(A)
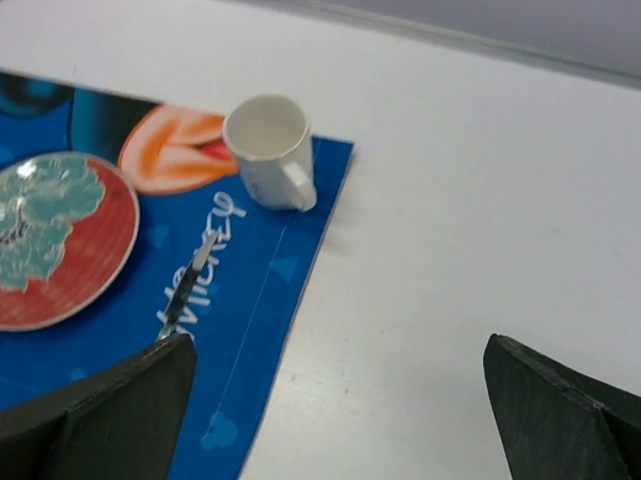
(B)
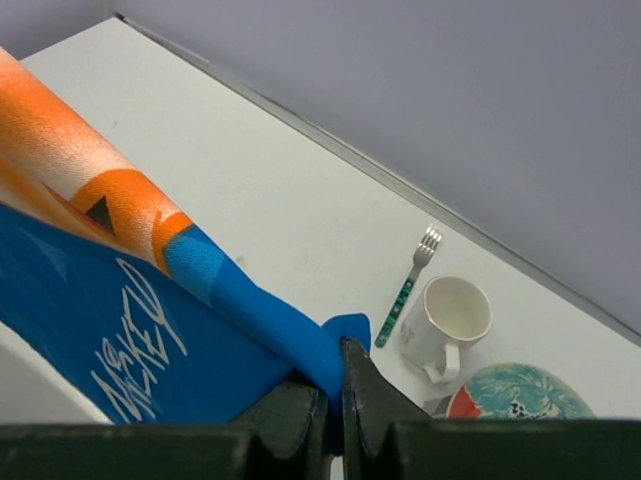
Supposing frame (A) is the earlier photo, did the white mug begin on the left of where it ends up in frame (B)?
yes
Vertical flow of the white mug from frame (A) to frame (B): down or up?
down
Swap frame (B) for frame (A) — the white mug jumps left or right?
left
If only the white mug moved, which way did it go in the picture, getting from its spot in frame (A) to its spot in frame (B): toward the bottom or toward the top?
toward the bottom
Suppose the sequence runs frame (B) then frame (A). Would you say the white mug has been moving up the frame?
yes
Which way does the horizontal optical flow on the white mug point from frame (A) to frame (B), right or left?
right
